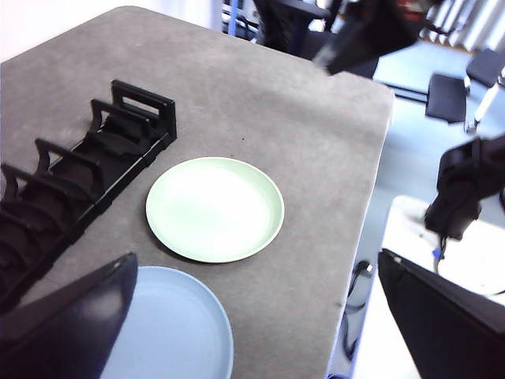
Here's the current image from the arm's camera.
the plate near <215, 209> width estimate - 20.1 cm
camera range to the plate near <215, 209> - 54.5 cm
